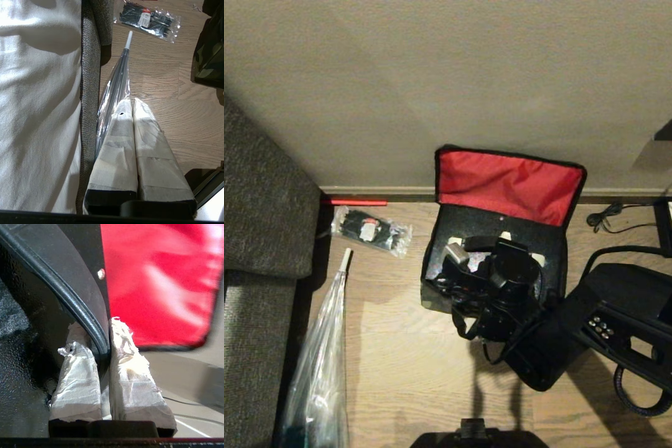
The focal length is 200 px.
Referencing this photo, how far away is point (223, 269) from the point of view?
0.254 m

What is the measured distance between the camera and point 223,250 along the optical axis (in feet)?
0.784

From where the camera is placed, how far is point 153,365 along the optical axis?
464mm

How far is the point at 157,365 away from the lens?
459mm

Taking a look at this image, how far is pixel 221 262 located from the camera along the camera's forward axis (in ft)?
0.817

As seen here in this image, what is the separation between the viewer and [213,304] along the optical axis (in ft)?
0.970
